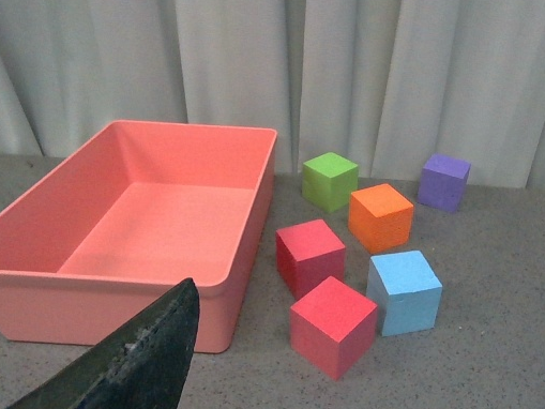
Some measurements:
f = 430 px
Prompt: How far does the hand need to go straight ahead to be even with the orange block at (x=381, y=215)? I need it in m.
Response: 0.381 m

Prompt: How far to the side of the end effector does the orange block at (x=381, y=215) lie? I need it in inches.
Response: 1.9 in right

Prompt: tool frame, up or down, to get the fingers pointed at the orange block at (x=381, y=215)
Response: down

